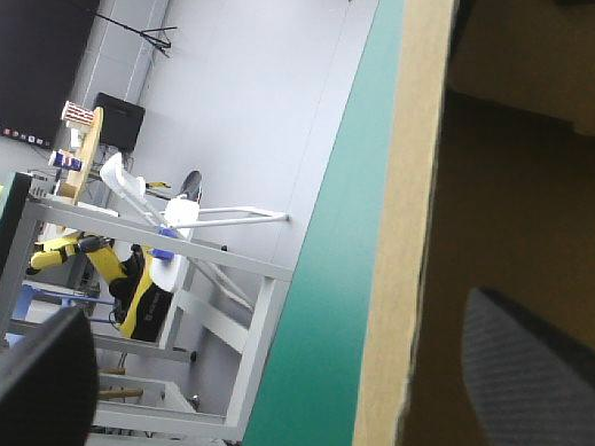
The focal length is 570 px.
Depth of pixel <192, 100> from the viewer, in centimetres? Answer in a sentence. Seen from the camera, pixel <192, 100> lies at a depth of 457 centimetres.
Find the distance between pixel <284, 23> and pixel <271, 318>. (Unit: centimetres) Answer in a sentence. Pixel <284, 23> and pixel <271, 318> sit about 196 centimetres from each other.
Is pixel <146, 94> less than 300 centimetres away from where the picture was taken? no
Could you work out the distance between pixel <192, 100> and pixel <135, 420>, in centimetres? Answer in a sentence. In the real scene, pixel <192, 100> and pixel <135, 420> are separated by 319 centimetres, point to point.
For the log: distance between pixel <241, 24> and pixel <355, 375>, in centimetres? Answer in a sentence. The vector from pixel <241, 24> to pixel <355, 375> has a length of 385 centimetres.
